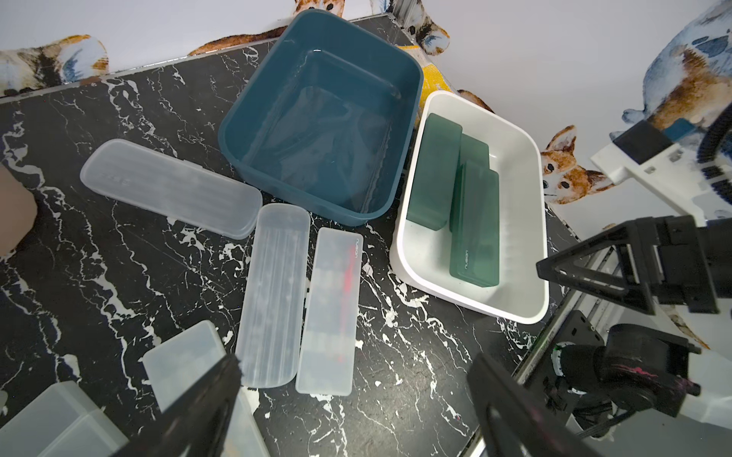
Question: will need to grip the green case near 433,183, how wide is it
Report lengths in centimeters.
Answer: 6.9 cm

